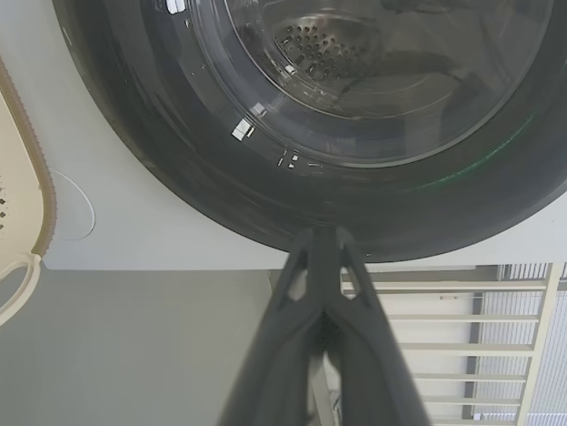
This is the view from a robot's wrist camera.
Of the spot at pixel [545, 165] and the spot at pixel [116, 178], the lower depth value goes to the spot at pixel [545, 165].
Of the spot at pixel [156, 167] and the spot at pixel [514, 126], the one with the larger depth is the spot at pixel [156, 167].
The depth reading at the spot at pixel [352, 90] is 15 inches.
